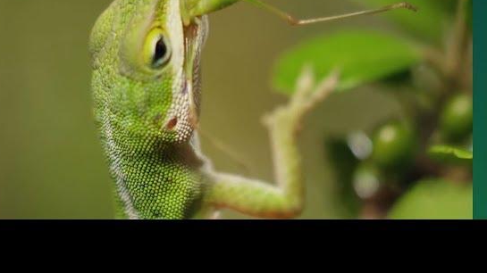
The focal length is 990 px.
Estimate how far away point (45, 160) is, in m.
0.139
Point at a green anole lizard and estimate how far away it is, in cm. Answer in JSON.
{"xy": [170, 95], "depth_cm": 9.5}
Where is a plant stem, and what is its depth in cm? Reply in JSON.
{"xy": [460, 19], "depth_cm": 8.9}
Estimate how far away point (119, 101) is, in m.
0.096
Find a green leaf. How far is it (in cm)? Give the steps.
Location: (346, 58)
Endpoints: (274, 67), (419, 49)
Size in the image = sqrt((419 - 274)^2 + (67 - 49)^2) = 146 px
Physical size: about 1.4 cm
Distance = focal length * physical size / size in the image = 990 * 1.4 / 146 = 9.5 cm
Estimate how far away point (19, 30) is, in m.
0.143
